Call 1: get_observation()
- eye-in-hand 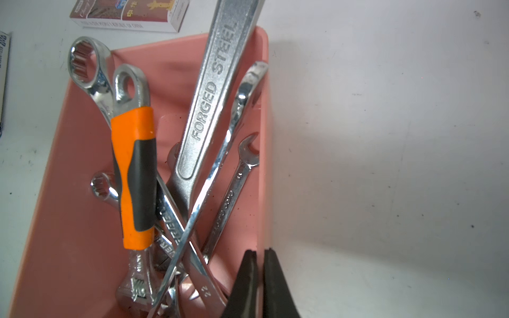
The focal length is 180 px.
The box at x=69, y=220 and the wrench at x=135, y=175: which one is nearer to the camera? wrench
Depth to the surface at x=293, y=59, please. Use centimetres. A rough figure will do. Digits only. 19
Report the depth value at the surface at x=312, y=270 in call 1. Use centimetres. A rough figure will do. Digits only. 15
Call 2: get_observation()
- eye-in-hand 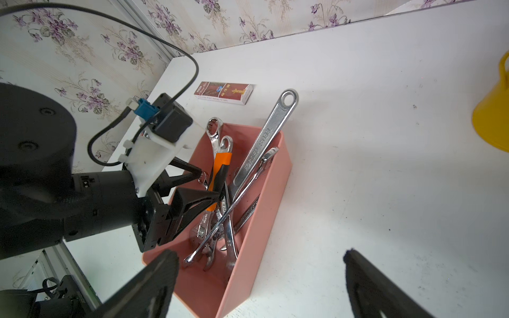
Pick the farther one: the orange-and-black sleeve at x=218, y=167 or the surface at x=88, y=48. surface at x=88, y=48
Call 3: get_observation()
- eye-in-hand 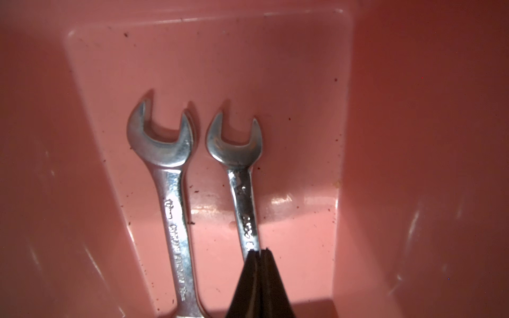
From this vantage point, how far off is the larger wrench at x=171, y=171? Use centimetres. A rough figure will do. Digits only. 10
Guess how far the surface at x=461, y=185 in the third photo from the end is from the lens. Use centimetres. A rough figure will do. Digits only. 14
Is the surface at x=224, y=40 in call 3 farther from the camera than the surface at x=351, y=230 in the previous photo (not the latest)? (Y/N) N
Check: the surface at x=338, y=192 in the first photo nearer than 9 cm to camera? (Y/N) N
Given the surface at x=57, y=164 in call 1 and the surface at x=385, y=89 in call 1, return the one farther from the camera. surface at x=385, y=89 in call 1
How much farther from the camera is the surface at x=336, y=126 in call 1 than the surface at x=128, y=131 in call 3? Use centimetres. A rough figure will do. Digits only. 8
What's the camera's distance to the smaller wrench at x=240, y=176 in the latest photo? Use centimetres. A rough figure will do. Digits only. 10
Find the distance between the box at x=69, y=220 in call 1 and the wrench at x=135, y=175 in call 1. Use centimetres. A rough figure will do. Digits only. 8
